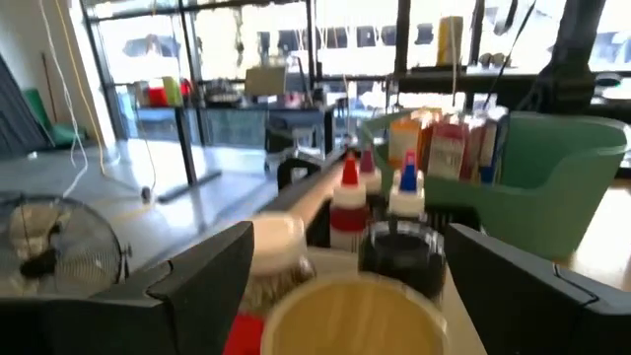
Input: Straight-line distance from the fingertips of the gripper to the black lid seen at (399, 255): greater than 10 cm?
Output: Nope.
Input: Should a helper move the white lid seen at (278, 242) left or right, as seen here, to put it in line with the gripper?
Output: right
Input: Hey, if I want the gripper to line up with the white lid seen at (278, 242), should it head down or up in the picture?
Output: down
